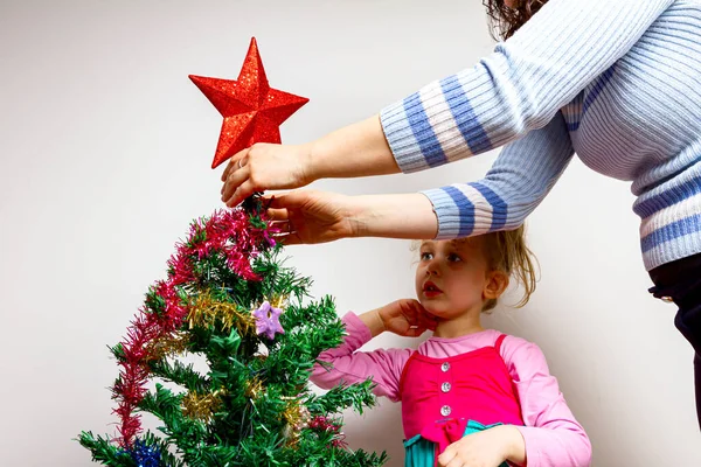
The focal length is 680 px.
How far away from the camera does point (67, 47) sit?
4.50ft

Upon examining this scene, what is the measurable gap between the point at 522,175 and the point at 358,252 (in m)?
0.44

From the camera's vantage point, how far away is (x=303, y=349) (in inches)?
30.8

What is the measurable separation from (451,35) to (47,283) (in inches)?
38.4

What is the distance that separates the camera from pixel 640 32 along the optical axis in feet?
2.43

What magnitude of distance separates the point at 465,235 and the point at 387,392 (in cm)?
33

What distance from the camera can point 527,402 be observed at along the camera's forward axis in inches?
42.3

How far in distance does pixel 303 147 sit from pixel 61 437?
2.57ft

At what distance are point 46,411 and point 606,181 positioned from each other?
1204 mm

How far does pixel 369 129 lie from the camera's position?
76 centimetres

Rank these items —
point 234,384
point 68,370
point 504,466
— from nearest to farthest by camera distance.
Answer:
point 234,384 → point 504,466 → point 68,370

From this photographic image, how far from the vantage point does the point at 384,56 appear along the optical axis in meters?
1.47

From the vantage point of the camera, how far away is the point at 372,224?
0.99m

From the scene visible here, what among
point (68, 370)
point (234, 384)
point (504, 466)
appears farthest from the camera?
point (68, 370)

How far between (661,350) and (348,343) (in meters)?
0.69

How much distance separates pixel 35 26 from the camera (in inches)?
54.1

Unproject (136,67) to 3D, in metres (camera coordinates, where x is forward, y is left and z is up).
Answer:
(1.39, 0.43, 0.34)

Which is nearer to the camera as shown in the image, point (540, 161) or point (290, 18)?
point (540, 161)

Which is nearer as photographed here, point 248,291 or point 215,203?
point 248,291

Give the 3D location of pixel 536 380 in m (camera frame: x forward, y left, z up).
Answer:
(1.10, -0.30, -0.23)

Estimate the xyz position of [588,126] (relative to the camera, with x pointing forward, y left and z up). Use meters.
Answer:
(0.85, -0.30, 0.13)

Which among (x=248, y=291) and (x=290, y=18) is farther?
(x=290, y=18)

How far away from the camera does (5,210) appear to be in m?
1.31
